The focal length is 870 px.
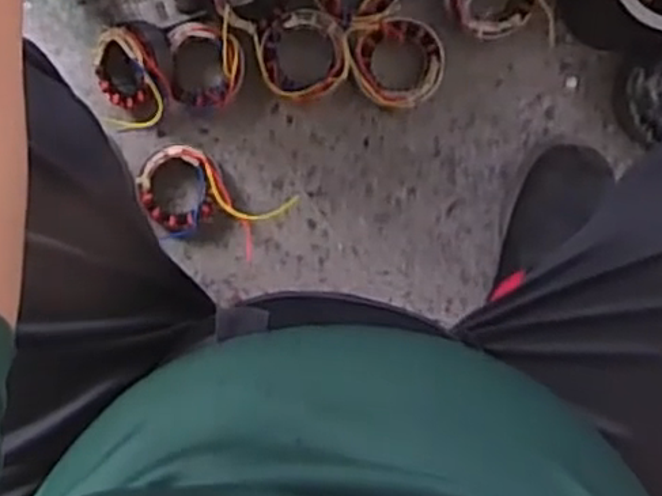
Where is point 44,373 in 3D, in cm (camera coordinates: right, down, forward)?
(-16.0, 7.0, 47.3)

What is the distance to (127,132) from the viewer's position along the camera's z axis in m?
0.891

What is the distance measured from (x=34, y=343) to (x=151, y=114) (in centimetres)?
43.1

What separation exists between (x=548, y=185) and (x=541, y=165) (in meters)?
0.030

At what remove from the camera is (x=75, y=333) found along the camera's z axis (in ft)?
1.604

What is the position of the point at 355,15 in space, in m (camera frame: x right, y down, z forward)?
(0.022, -0.229, 0.858)

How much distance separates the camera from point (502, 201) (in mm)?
933

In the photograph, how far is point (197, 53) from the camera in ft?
2.906

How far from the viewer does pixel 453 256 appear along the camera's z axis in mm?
939

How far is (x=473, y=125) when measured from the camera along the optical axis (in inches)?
36.57

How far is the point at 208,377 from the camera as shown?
1.445 feet

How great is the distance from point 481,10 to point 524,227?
0.224 m

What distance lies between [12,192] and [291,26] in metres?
0.668

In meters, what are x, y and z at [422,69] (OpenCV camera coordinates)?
(0.089, -0.180, 0.892)

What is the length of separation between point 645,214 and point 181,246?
0.525 meters

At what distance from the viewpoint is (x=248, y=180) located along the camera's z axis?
36.10 inches

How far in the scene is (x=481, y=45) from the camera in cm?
91.7

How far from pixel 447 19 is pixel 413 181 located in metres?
0.169
